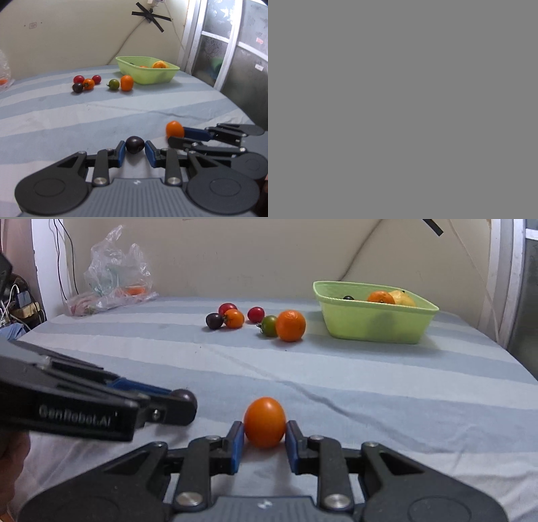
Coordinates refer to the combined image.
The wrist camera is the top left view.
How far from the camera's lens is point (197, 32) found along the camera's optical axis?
529 millimetres

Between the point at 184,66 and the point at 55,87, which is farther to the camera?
the point at 184,66

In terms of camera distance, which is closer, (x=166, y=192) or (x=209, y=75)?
(x=166, y=192)

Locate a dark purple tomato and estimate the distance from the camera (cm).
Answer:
(135, 144), 14.5 cm

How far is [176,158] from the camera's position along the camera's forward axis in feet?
0.278

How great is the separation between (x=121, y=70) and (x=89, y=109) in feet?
0.740

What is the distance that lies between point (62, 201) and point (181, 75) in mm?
533

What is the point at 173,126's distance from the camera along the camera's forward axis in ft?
0.594

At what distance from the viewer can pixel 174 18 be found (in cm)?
49.1

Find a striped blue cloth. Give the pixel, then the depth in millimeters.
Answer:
[117, 108], 234 millimeters

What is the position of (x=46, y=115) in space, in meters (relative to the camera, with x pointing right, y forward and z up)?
(-0.169, 0.186, 0.000)

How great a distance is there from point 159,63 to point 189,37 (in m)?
0.433

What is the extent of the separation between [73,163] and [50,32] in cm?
49.3

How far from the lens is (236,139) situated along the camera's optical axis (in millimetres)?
129

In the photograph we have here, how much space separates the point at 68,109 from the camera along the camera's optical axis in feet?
0.691

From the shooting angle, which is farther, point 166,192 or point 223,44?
point 223,44

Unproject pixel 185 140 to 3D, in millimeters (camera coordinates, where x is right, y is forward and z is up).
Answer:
(62, 150, -33)

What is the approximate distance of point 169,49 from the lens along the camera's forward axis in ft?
1.982

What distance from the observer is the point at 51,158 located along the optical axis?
0.420ft
